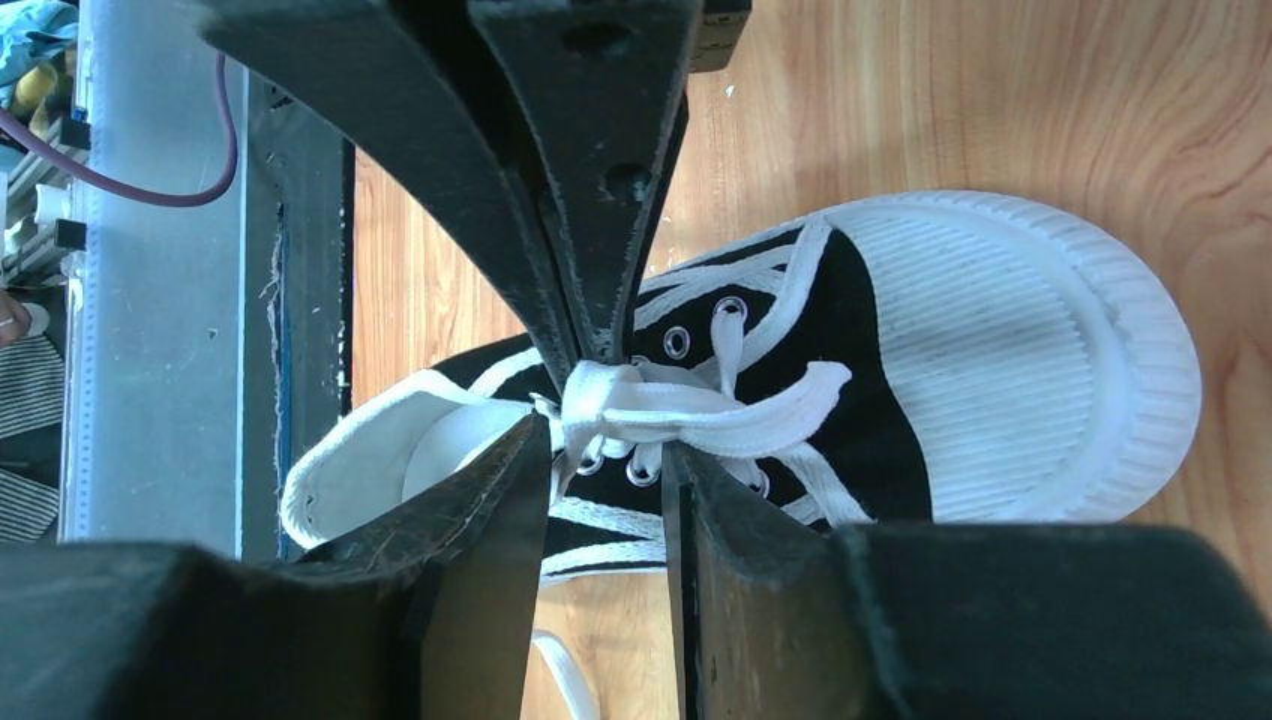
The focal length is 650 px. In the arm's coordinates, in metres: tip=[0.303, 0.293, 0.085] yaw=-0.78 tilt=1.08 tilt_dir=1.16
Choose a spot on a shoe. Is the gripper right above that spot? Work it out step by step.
Shoe: at (960, 299)
Spot straight below the gripper: (739, 427)
Gap right in the image ≈ 0.071 m
Gap up in the image ≈ 0.029 m
Image right, in the arm's axes = (cos(yaw), sin(yaw)) = (cos(-0.78), sin(-0.78)) = (0.711, -0.703)
Image up, in the arm's axes = (-sin(yaw), cos(yaw)) = (0.703, 0.711)
Move = gap right × image right + gap up × image up = 0.071 × (0.711, -0.703) + 0.029 × (0.703, 0.711) = (0.071, -0.029) m
New position = tip + move = (0.303, 0.293) + (0.071, -0.029) = (0.374, 0.264) m
Distance to move = √(0.071² + (-0.029)²) = 0.077 m
Lined up (within 0.02 m)? 0.077 ≥ 0.02, so no
